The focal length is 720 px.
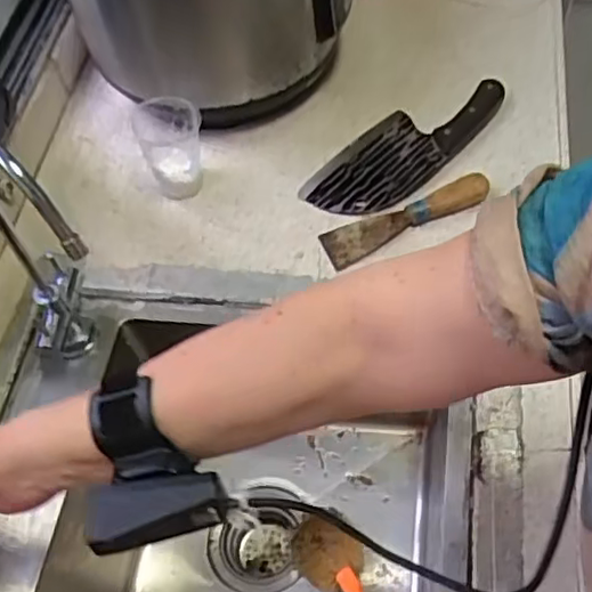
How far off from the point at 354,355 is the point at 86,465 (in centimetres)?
16.6

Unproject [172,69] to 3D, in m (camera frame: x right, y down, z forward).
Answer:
(-0.132, -0.246, 0.827)

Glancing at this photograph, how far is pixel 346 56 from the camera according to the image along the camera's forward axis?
32.46 inches

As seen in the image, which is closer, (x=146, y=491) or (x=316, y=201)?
(x=146, y=491)

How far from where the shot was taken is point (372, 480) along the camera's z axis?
29.99 inches

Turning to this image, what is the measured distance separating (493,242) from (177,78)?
62.8 cm

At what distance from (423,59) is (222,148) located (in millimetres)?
296

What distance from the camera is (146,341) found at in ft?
2.242

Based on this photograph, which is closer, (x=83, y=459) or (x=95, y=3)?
(x=83, y=459)

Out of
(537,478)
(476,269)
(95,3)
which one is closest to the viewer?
(476,269)

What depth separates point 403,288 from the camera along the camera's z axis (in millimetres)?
338

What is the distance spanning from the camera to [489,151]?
74.9cm

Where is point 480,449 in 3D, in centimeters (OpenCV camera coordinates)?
(15.2, 12.7, 56.9)

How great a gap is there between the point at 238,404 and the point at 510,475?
0.948ft

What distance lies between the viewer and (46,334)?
62.2 cm

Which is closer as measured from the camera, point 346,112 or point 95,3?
point 95,3

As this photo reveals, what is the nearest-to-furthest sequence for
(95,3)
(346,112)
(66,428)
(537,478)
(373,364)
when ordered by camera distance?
(373,364), (66,428), (537,478), (95,3), (346,112)

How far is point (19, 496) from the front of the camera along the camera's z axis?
1.371 feet

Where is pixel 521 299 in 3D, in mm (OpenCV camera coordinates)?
(91, 1, 282)

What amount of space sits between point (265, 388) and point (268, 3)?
1.641 feet

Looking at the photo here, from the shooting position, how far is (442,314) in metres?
0.332

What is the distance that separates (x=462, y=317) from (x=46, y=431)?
0.230 meters

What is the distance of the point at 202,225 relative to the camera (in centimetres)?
74.3
